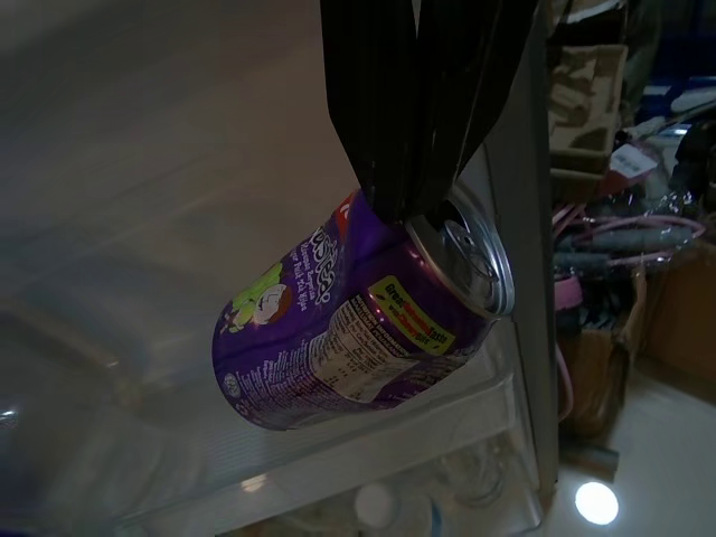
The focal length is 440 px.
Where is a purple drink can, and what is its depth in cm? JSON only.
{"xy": [374, 308], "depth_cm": 10.6}
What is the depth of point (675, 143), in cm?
55.5
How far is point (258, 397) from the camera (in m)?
0.152
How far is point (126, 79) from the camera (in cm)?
13.7
